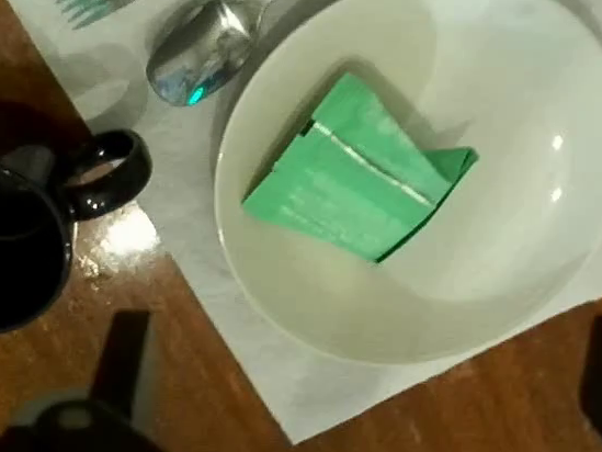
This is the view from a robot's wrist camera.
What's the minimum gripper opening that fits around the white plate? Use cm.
21.7 cm.
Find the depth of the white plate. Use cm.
41.4 cm.
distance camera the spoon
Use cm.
38.2 cm.
